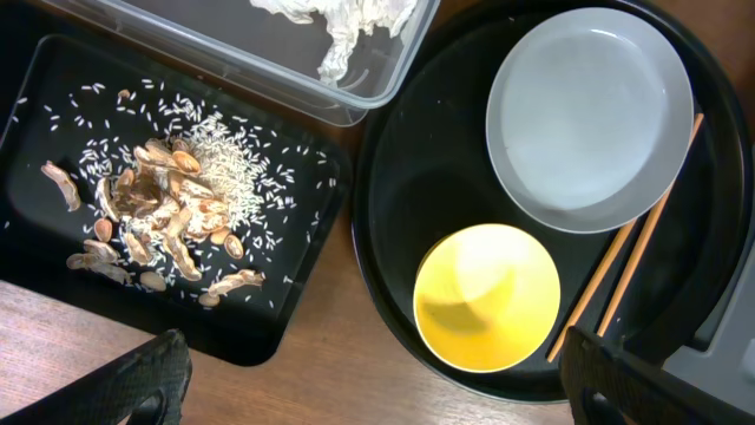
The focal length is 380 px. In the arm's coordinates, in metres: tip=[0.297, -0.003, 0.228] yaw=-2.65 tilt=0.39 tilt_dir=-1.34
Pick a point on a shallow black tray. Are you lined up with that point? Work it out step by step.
Shallow black tray: pixel (234, 331)
Spot straight below the gripper: (350, 231)
Offset right in the image ≈ -0.098 m
Offset up in the image ≈ -0.086 m
Image right, in the arm's axes = (cos(yaw), sin(yaw)) = (cos(-2.65), sin(-2.65)) = (-0.882, -0.472)
Image up, in the arm's axes = (-sin(yaw), cos(yaw)) = (0.472, -0.882)
Move = offset right × image right + offset up × image up = -0.098 × (-0.882, -0.472) + (-0.086) × (0.472, -0.882) = (0.046, 0.122) m
New position = tip + move = (0.297, -0.003) + (0.046, 0.122) = (0.343, 0.119) m
Length of the move = √(0.046² + 0.122²) = 0.130 m
Lined up (within 0.02 m)? 0.130 ≥ 0.02, so no
